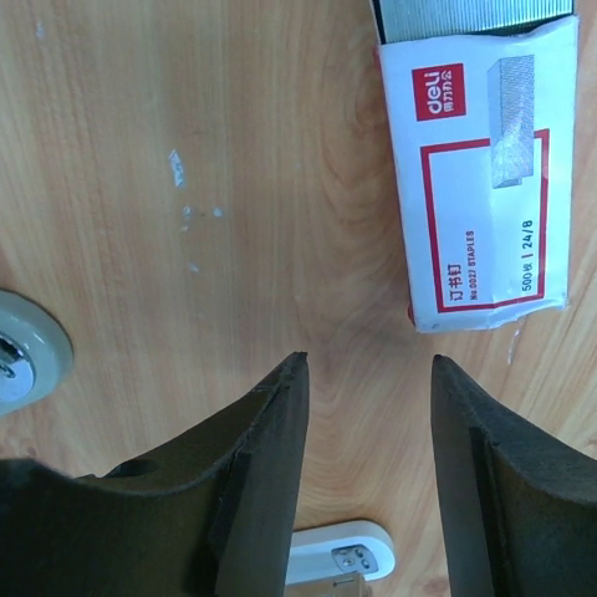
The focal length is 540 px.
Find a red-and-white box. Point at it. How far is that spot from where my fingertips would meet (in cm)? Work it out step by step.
Where the fingertips would meet: at (369, 366), depth: about 14.9 cm
Red-and-white box: at (479, 87), depth: about 10.5 cm
Ahead = object depth - fingertip depth = 10.5 - 14.9 = -4.4 cm
Right of the fingertips: about 2.2 cm
Down from the fingertips: about -6.0 cm
Distance = sqrt(ahead^2 + right^2 + down^2) = sqrt((-4.4)^2 + 2.2^2 + (-6.0)^2) = 7.8 cm
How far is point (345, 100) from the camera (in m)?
0.12
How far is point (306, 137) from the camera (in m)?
0.12
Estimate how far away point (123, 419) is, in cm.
17.2
